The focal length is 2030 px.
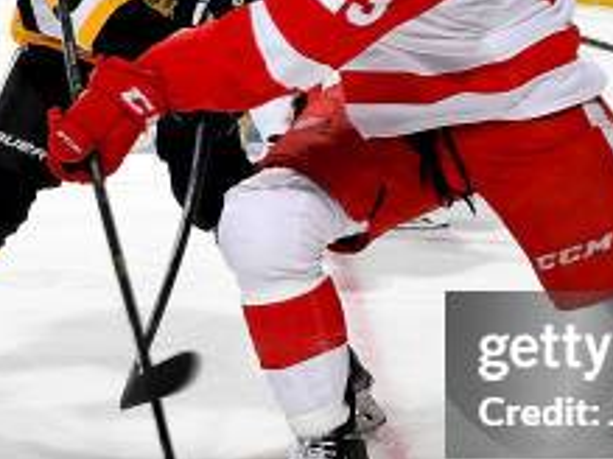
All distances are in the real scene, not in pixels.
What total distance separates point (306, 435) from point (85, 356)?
1.22 metres

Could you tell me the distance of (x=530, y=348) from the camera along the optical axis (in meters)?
3.14

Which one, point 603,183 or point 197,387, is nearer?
point 603,183

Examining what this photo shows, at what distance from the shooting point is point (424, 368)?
372 centimetres

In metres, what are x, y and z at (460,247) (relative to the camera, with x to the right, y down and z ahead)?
(0.37, 0.04, 4.83)

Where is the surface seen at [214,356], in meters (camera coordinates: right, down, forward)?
(-0.17, 0.24, 3.78)

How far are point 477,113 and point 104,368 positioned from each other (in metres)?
1.32

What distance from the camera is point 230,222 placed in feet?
8.50

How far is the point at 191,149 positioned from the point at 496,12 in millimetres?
1026

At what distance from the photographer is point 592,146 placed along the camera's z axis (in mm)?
2589

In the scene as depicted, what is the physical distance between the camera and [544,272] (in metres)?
2.62

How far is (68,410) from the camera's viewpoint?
134 inches

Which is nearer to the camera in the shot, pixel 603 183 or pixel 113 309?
pixel 603 183

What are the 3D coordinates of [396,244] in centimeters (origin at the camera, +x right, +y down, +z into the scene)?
(21, 4, 485)

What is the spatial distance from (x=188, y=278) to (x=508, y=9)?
1991 mm

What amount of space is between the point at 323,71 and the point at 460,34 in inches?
8.2

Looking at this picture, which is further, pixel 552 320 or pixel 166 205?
pixel 166 205

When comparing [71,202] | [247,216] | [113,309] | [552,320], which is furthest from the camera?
[71,202]

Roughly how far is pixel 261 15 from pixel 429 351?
5.20 feet

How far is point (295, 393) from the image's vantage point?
2.60m

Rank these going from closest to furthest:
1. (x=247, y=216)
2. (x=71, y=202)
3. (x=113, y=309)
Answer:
(x=247, y=216) → (x=113, y=309) → (x=71, y=202)

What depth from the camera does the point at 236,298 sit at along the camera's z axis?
425cm

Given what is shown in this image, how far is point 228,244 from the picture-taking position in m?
2.59
